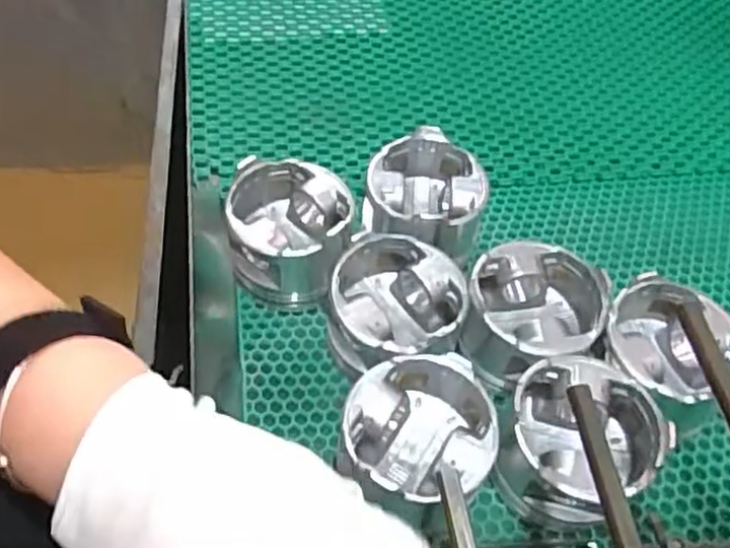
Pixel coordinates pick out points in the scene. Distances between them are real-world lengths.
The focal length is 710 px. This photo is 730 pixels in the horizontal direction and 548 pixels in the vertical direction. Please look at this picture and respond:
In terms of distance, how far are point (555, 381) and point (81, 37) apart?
1148 mm

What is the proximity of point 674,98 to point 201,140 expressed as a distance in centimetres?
52.0

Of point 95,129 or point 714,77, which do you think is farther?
point 95,129

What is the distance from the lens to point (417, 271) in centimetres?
54.6

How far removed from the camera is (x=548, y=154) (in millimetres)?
736

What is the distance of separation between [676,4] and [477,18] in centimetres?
28.1

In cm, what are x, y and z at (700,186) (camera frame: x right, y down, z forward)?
(34.3, -9.0, 73.1)

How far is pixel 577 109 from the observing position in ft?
2.560

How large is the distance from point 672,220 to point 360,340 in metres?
0.382

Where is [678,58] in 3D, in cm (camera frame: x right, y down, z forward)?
(37.4, -25.7, 85.2)

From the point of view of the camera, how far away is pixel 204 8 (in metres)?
0.862

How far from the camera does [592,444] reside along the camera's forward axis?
1.150 feet

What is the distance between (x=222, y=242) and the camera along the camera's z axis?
64.9 cm

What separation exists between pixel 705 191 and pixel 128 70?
1.043 meters

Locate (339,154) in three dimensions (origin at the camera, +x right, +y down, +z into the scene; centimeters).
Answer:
(-2.6, -12.0, 72.0)

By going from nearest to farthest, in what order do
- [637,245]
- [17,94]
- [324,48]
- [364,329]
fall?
[364,329], [637,245], [324,48], [17,94]

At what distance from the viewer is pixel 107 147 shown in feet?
4.847

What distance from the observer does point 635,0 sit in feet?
3.018

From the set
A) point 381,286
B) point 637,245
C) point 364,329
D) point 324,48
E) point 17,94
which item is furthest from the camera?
point 17,94

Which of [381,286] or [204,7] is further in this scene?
[204,7]

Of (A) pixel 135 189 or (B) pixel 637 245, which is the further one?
(A) pixel 135 189

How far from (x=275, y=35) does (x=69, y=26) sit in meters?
0.642

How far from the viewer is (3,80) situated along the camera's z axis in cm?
139.3
